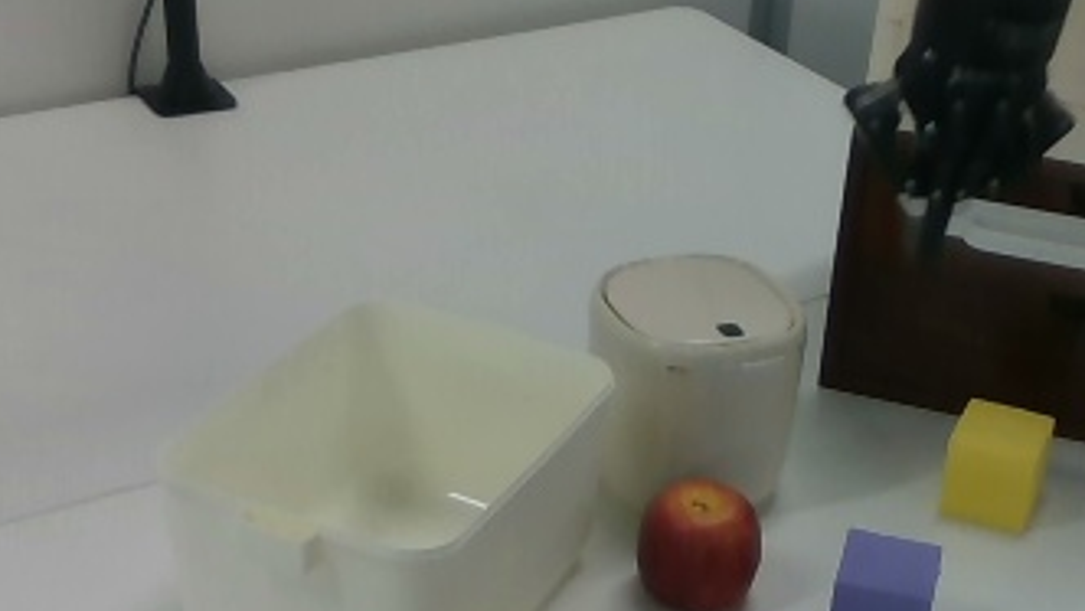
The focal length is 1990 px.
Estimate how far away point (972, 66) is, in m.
0.981
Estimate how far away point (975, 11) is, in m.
0.964
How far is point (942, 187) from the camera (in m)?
1.053
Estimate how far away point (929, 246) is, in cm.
108.1
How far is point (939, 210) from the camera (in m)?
1.065
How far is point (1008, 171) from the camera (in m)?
1.058
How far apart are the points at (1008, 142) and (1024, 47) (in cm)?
9.9
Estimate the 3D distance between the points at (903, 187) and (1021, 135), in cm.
7.0
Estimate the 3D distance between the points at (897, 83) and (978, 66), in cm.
4.8
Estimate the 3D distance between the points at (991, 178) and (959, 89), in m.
0.065
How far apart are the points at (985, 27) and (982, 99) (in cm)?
6.0
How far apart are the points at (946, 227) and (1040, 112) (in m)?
0.078
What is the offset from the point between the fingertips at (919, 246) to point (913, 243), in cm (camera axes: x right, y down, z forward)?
-0.5, 0.0, -1.2
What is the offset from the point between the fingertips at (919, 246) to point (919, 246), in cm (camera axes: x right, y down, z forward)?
-0.1, 0.2, -1.4
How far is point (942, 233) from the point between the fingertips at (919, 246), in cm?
2.0
